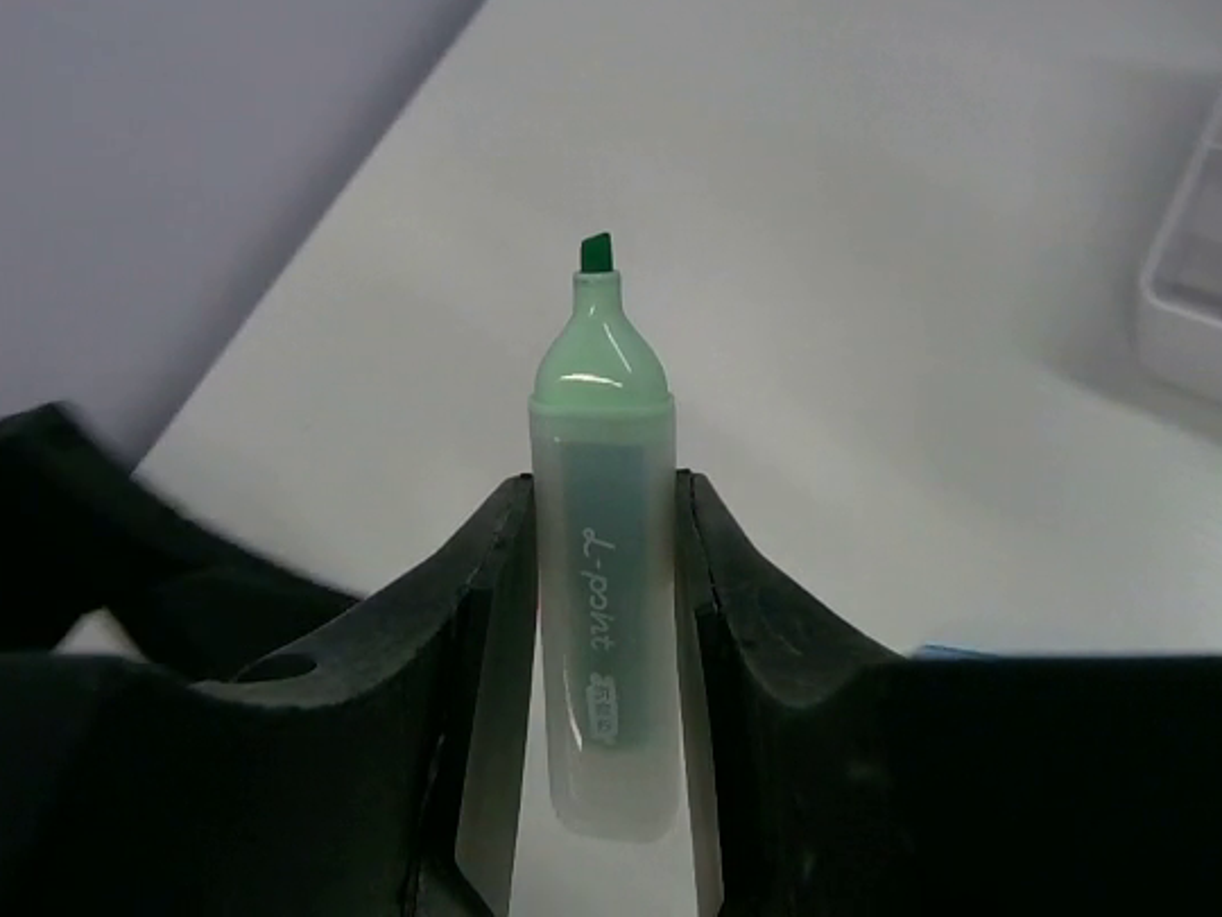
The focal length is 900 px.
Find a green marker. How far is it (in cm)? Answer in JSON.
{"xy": [603, 408], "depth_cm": 13.5}
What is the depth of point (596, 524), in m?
0.14
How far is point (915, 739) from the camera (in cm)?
3.2
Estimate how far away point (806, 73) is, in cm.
46.4
